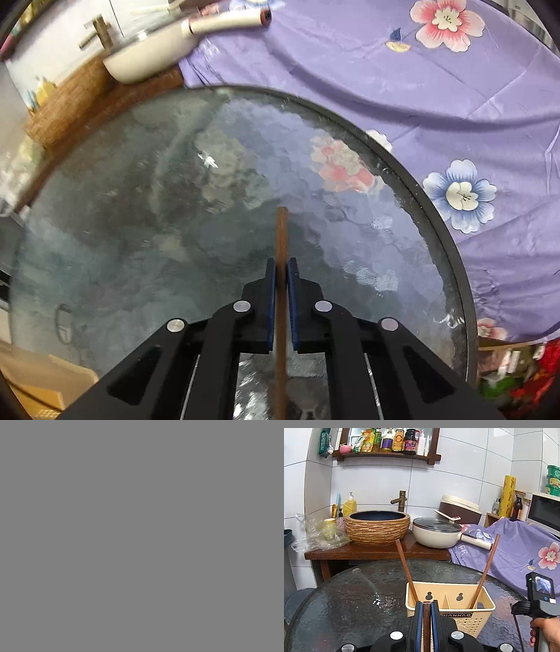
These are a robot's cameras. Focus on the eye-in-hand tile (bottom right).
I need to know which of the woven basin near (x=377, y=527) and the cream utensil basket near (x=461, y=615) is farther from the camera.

woven basin

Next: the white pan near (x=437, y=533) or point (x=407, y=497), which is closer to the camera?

white pan near (x=437, y=533)

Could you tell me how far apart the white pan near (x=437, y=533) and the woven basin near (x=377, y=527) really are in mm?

303

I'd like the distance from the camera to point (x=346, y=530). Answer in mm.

833

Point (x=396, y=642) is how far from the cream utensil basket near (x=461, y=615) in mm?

181

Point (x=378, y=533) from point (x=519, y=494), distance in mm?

1092

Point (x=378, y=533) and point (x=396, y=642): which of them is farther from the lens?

point (x=378, y=533)

